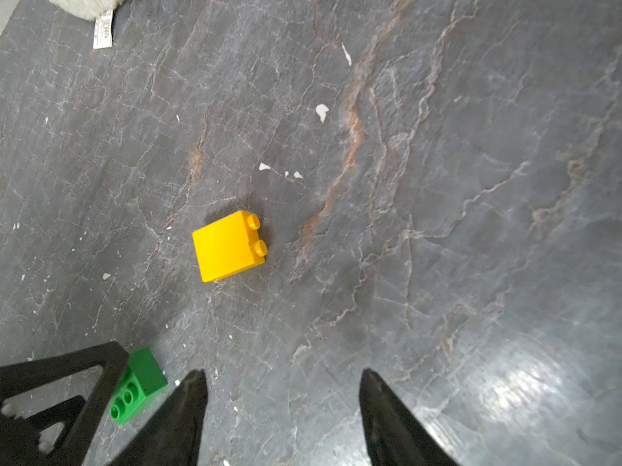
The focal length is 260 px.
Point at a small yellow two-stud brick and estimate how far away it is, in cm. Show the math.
Location: (231, 249)
Edge pixels: (197, 257), (258, 234)
Size in pixels = √((258 − 197)² + (257 − 234)²) = 65 px
Physical size ≈ 4.2 cm
Depth = focal length × physical size / size in pixels = 260 × 4.2 / 65 = 16.8 cm
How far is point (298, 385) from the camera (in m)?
0.15
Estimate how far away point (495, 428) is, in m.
0.12
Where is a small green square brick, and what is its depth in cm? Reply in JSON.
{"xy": [142, 382], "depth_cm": 17.6}
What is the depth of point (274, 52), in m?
0.17
